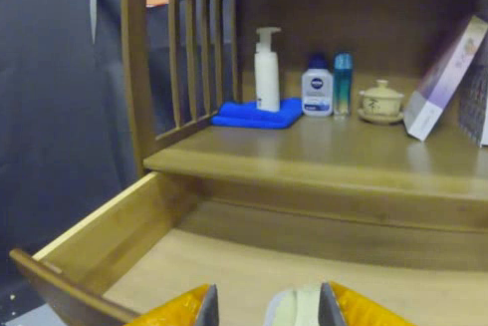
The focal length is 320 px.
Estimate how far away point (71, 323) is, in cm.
22.5
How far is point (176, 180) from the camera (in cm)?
44.5
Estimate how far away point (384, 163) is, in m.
0.386
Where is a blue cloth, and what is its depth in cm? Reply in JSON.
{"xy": [236, 114], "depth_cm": 56.1}
